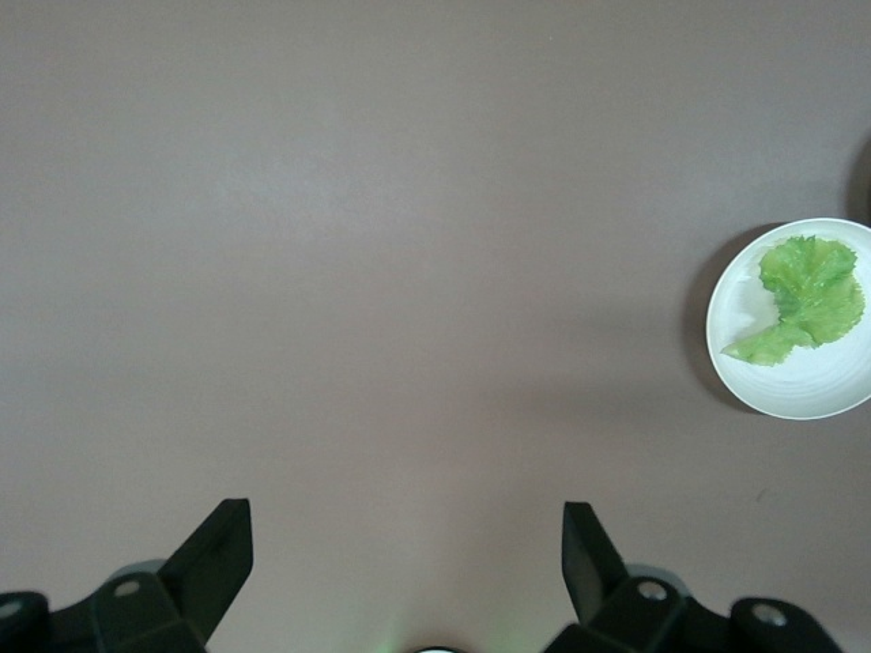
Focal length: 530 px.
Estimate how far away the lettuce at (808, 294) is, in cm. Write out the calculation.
True size ≈ 14.3 cm
Opposite edges: (780, 362), (831, 241)
Size in pixels = √((831 − 780)² + (362 − 241)²) = 131 px
Depth = focal length × true size / size in pixels = 530 × 14.3 / 131 = 57.9 cm
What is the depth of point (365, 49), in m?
0.59
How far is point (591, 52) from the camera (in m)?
0.57
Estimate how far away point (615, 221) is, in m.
0.60
